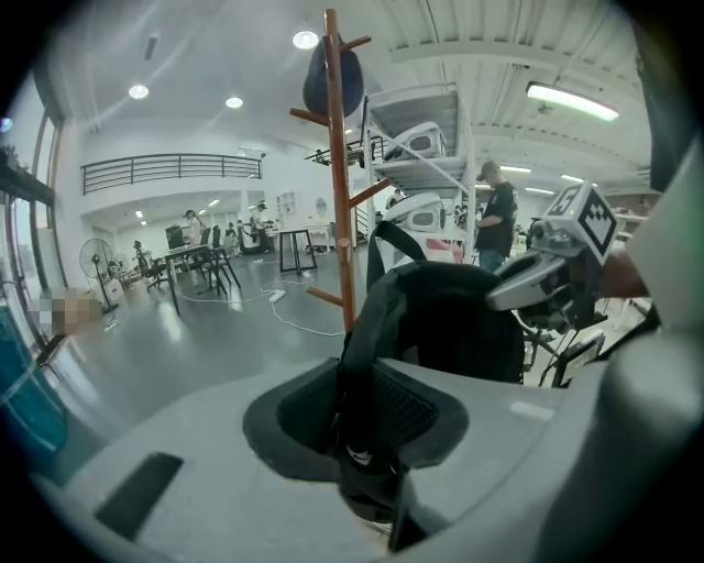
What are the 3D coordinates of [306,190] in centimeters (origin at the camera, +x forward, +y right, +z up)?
(458.9, -137.7, 262.2)

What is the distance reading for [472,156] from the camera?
0.605 metres

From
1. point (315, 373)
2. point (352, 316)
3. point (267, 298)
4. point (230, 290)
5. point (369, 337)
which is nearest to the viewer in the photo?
point (315, 373)

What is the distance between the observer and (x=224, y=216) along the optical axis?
4.528 metres

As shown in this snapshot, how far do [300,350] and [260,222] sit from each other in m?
5.125

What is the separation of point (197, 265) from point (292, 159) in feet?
14.183

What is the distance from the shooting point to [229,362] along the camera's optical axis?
0.943 meters

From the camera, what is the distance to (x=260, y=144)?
470.8cm

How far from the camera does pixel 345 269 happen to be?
13.38 inches

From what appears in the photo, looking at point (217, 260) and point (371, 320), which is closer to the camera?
point (371, 320)

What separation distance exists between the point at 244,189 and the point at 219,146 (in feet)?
5.696

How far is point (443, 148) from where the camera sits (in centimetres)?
77.6

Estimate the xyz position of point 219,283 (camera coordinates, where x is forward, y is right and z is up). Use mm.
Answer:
(1946, -1841, -83)

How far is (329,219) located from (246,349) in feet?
13.513

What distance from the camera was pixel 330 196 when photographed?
444.2cm

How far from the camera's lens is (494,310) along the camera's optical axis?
14.0 centimetres

